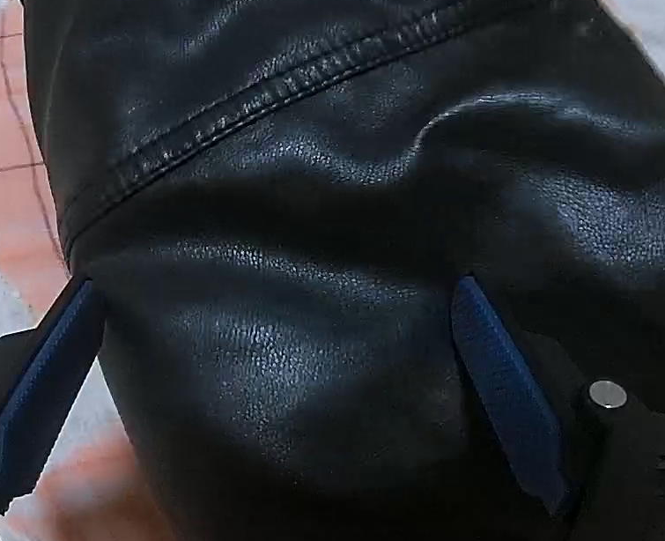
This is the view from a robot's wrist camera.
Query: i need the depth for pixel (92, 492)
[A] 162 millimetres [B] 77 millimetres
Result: [A]
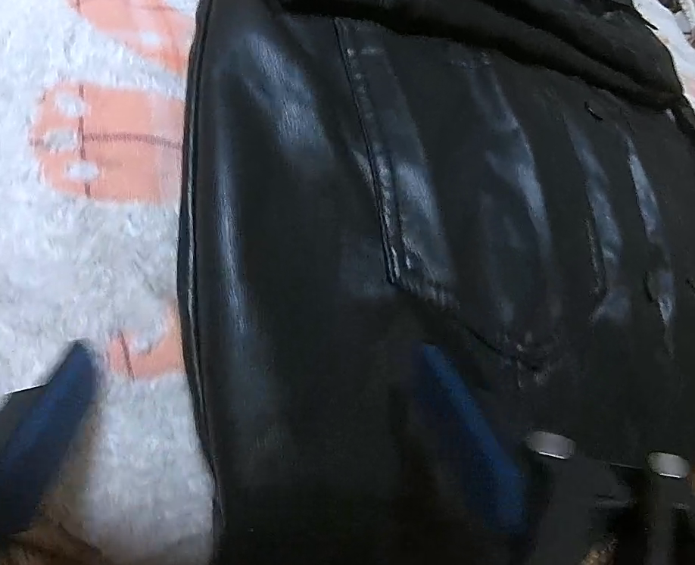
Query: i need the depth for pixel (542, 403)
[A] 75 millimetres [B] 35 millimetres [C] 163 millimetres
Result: [C]
